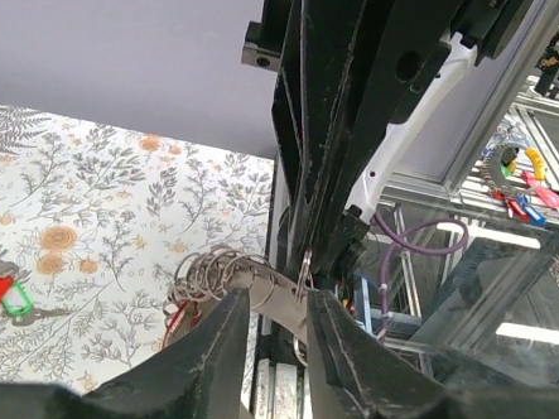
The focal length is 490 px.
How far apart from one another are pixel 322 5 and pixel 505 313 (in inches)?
23.73

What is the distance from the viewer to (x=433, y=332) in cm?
58.8

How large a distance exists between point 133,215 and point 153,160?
11.9 centimetres

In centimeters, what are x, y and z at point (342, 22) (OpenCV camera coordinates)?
(1.9, -5.7, 15.2)

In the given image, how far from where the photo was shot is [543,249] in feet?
2.513

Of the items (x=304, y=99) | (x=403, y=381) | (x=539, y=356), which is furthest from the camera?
(x=539, y=356)

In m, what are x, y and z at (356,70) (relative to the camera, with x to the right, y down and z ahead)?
(0.025, -0.045, 0.162)

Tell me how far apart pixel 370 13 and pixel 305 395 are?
0.414 meters

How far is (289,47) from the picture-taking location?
0.615 ft

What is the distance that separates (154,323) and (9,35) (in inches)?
19.70

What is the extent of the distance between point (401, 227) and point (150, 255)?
37.3cm

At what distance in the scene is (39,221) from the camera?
0.581 meters

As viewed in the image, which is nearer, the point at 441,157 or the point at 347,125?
the point at 347,125

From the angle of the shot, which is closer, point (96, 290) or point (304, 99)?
point (304, 99)

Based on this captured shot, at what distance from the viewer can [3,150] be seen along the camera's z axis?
66.1 centimetres

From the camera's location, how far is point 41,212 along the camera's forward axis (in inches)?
23.29

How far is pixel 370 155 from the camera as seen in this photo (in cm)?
17.7

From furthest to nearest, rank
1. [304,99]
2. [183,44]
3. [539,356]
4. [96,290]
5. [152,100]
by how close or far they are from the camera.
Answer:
[152,100] → [183,44] → [539,356] → [96,290] → [304,99]

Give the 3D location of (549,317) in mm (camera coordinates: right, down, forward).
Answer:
(369, 147, 653)

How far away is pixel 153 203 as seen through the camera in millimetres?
646

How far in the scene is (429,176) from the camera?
834mm

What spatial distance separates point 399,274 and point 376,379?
1.949 ft

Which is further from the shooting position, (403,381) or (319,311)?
(319,311)
